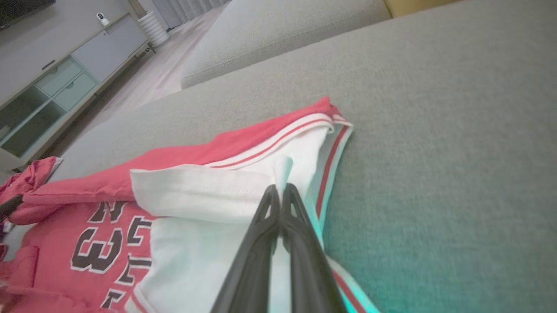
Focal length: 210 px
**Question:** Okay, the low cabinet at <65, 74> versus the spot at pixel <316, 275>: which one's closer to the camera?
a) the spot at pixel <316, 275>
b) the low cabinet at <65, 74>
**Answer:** a)

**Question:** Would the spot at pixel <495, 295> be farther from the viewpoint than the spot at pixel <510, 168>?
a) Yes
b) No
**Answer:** b)

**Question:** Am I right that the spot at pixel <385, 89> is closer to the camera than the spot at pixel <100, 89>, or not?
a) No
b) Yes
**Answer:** b)

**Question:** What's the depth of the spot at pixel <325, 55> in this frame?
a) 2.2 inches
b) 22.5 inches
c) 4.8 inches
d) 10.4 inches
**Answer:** d)

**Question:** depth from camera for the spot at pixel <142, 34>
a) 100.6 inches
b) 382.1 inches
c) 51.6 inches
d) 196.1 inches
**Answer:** a)

